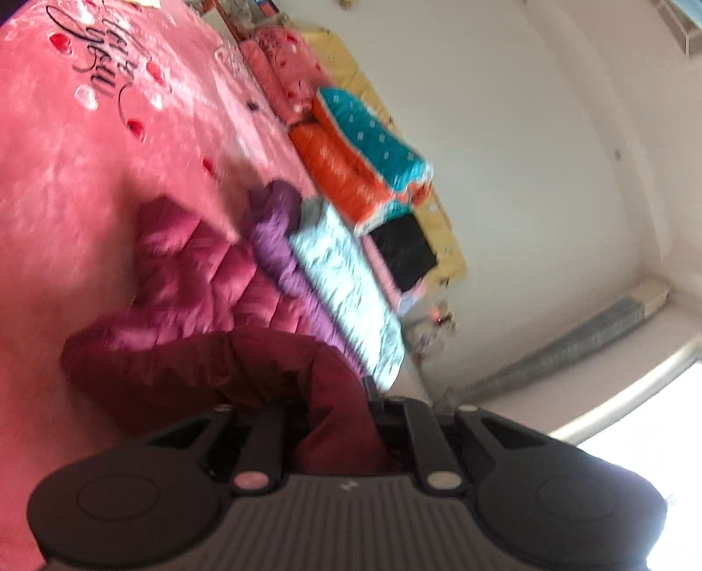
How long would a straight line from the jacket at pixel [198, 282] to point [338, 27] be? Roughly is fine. 2.3 m
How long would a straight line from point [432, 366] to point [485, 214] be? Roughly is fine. 1.0 m
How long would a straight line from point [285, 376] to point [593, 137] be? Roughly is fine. 2.6 m
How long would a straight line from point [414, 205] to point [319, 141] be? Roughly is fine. 0.6 m
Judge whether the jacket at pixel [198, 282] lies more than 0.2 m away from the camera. Yes
